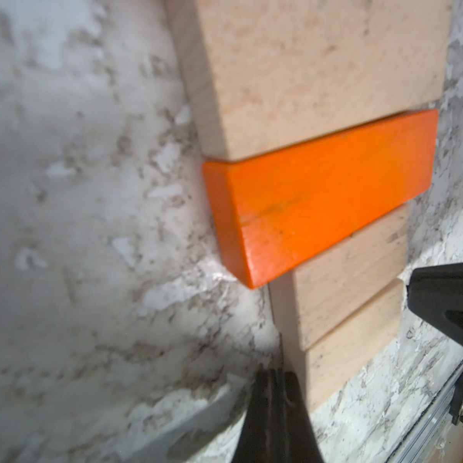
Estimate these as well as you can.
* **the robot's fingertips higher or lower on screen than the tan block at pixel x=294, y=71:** Lower.
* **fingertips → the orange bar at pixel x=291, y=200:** 6.7 cm.
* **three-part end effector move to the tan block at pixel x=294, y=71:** 0.5 cm right, 9.2 cm up, 0.1 cm forward.
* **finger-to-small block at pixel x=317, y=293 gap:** 4.1 cm.
